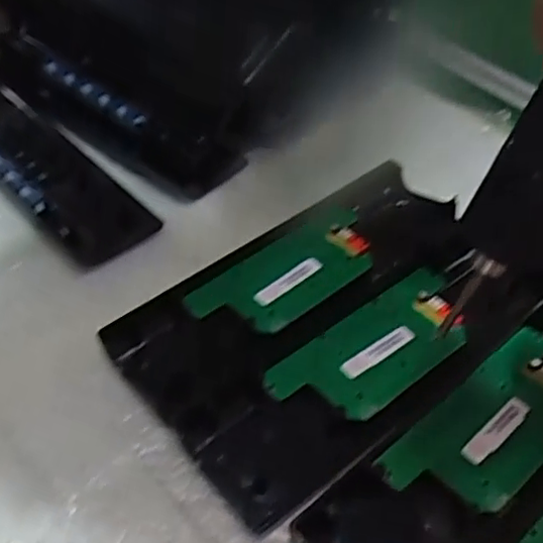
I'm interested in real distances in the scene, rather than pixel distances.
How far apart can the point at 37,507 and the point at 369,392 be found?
178 mm

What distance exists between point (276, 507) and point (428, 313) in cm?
14.8

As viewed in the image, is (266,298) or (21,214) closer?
(266,298)

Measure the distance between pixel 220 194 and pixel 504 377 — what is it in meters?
0.223

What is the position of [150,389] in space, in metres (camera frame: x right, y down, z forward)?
(-0.065, 0.063, 0.325)

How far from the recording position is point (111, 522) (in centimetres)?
28.0

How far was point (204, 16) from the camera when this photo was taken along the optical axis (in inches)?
20.26

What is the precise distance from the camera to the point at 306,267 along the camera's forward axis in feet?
1.258

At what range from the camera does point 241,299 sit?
0.365 metres

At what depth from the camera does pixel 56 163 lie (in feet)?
1.468

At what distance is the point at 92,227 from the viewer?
40.9 cm

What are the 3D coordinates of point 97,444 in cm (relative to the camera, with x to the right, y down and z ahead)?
(-8.9, 8.8, 30.4)

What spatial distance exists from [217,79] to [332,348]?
33.7 cm

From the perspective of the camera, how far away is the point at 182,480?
0.972ft

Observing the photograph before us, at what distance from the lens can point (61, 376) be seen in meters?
0.331

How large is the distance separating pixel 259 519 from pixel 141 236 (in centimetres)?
20.1

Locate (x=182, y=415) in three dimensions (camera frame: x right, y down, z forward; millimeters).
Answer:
(-47, 76, 316)

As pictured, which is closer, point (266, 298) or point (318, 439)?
point (318, 439)

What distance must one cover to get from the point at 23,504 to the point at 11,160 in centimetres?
26.4

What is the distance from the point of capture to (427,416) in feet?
1.050

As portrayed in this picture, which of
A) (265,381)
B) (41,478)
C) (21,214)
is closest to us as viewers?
(41,478)

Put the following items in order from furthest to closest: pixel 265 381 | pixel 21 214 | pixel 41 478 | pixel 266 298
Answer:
pixel 21 214, pixel 266 298, pixel 265 381, pixel 41 478
